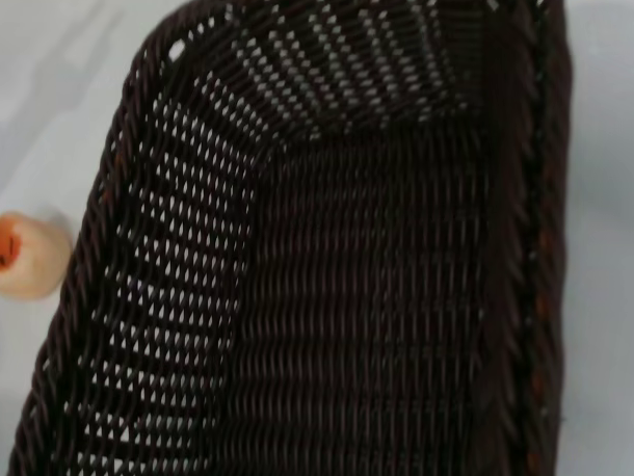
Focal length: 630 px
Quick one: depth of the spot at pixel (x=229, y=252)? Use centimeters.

From the viewpoint of this photo, the spot at pixel (x=229, y=252) is 32.5 cm away.

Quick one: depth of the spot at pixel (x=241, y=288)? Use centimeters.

From the viewpoint of this photo, the spot at pixel (x=241, y=288) is 32.4 cm away.

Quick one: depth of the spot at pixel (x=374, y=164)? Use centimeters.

From the viewpoint of this photo, the spot at pixel (x=374, y=164) is 31.3 cm away.

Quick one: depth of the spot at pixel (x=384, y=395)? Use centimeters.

From the viewpoint of this photo, the spot at pixel (x=384, y=395) is 26.7 cm away.

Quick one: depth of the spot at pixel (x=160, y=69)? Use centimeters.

From the viewpoint of this photo, the spot at pixel (x=160, y=69) is 28.6 cm away.

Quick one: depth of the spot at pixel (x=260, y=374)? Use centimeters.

From the viewpoint of this photo, the spot at pixel (x=260, y=374) is 30.1 cm away.

